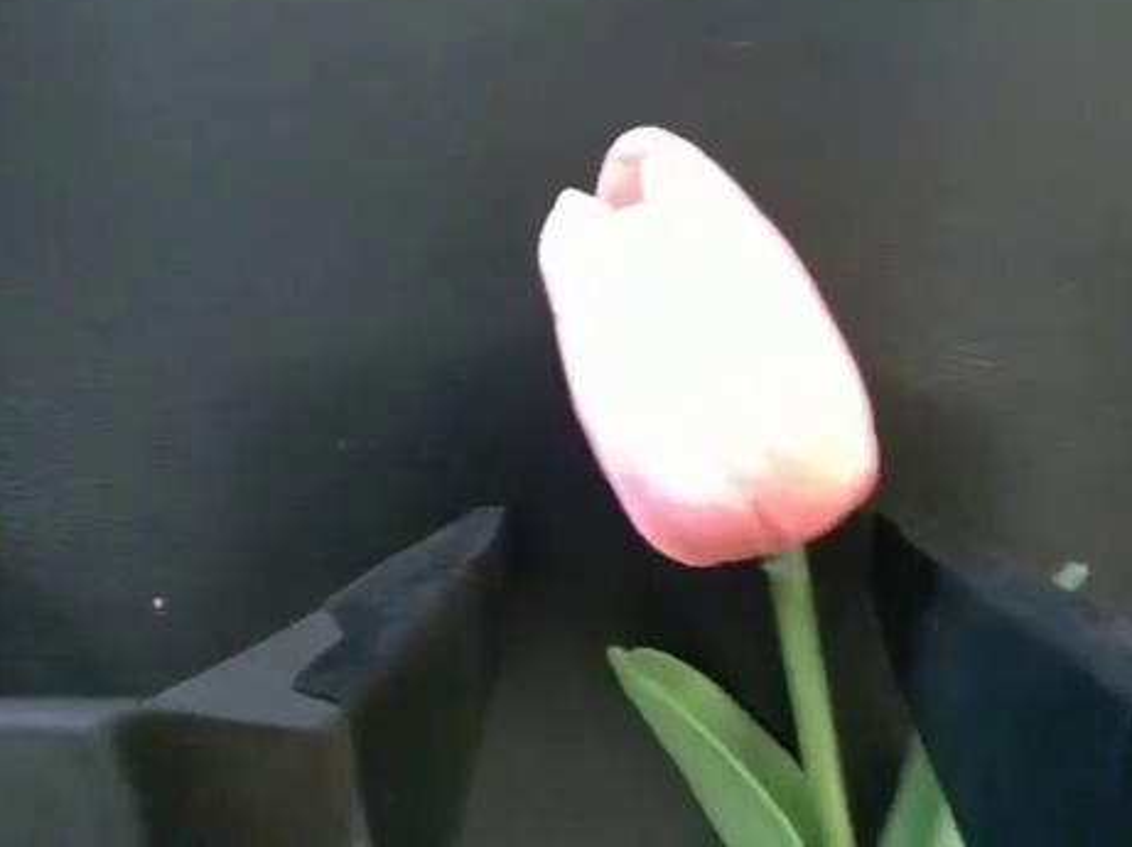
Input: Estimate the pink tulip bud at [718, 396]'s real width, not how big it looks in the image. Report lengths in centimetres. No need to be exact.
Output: around 3 centimetres
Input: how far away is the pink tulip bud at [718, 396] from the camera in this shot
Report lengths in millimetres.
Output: around 72 millimetres
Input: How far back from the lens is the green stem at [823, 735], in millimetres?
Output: around 104 millimetres
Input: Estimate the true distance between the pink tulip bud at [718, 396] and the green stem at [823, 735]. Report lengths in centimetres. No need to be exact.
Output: around 6 centimetres
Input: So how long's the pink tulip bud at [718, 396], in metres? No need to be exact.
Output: around 0.04 metres
